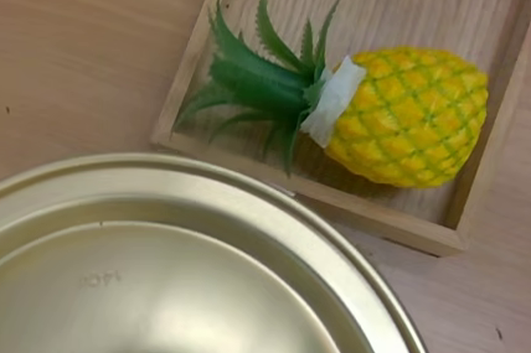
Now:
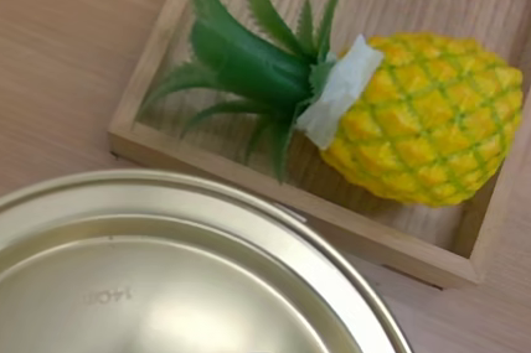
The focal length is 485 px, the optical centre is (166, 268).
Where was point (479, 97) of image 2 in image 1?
[446, 100]
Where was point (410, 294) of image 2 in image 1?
[409, 262]
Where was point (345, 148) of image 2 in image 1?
[341, 145]
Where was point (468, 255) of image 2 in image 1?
[455, 227]
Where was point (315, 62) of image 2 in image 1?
[312, 80]
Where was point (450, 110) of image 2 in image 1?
[422, 112]
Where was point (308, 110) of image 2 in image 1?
[308, 118]
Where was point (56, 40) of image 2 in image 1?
[104, 66]
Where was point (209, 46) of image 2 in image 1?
[224, 73]
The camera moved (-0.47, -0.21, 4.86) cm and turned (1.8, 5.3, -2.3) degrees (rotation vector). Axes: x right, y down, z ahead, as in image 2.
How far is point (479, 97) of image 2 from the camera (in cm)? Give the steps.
Same point in image 1: (446, 100)
Lens distortion: small
With the camera's turn undone = (446, 100) rotated by (-1.8, -5.3, 2.3) degrees = (392, 134)
Shift in x = 392 - 479 = -87 px
Pixels from centre = 392 - 166 = 226 px
Depth = (focal length * move right - pixels from centre * move ahead) / shift = (485 * (-0.47) - 226 * 4.86) / (-87) = (-227.95 - 1098.36) / (-87) = -1326.31 / (-87) = 15.2 cm
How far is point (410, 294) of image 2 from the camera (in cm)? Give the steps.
Same point in image 1: (409, 262)
Lens distortion: small
With the camera's turn undone = (409, 262) rotated by (-1.8, -5.3, 2.3) degrees = (355, 286)
Shift in x = 355 - 410 = -55 px
Pixels from centre = 355 - 166 = 189 px
Depth = (focal length * move right - pixels from centre * move ahead) / shift = (485 * (-0.47) - 189 * 4.86) / (-55) = (-227.95 - 918.54) / (-55) = -1146.49 / (-55) = 20.8 cm
